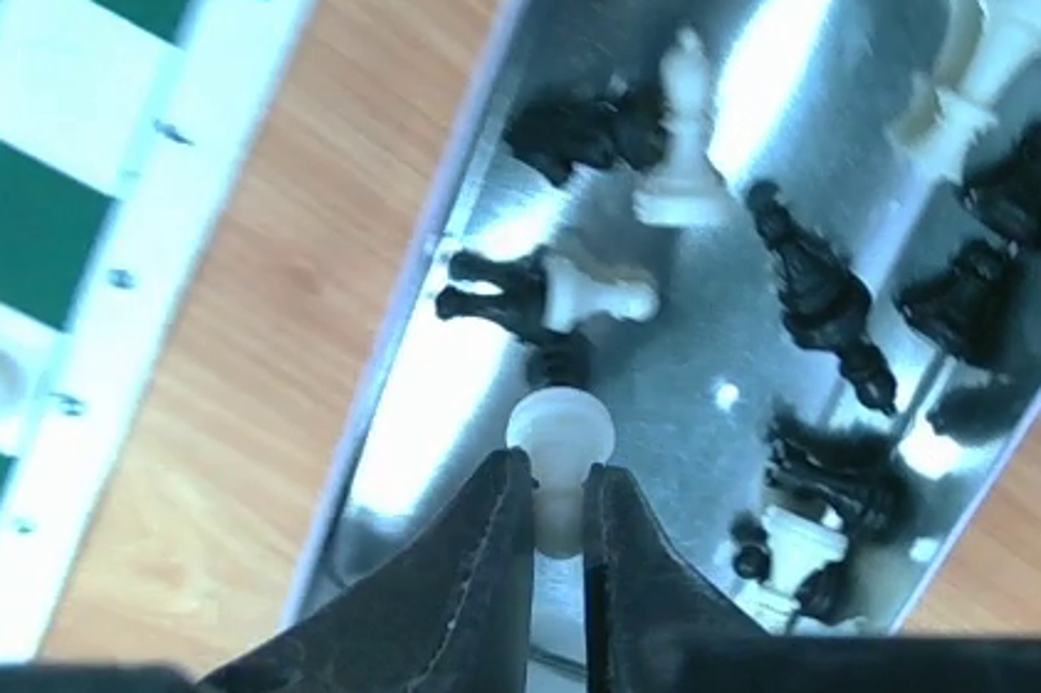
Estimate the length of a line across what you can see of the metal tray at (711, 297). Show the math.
Real size ≈ 13.1 cm
Edges: (433, 192), (1032, 418)
Size in pixels = sqrt((1032 - 433)^2 + (418 - 192)^2) = 640 px
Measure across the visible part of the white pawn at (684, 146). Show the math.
Real size ≈ 4.0 cm
Edges: (684, 28), (684, 226)
Size in pixels = 226 - 28 = 198 px
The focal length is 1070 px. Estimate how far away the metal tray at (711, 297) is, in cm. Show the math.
Distance = focal length * real size / size in pixels = 1070 * 13.1 / 640 = 21.9 cm
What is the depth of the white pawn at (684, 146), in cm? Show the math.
Distance = focal length * real size / size in pixels = 1070 * 4.0 / 198 = 21.6 cm
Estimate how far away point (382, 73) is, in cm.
22.2
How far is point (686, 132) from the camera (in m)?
0.212
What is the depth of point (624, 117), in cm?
21.0
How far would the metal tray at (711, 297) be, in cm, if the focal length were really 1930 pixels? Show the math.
Distance = focal length * real size / size in pixels = 1930 * 13.1 / 640 = 39.5 cm
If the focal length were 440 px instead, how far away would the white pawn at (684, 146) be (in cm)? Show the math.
Distance = focal length * real size / size in pixels = 440 * 4.0 / 198 = 8.9 cm
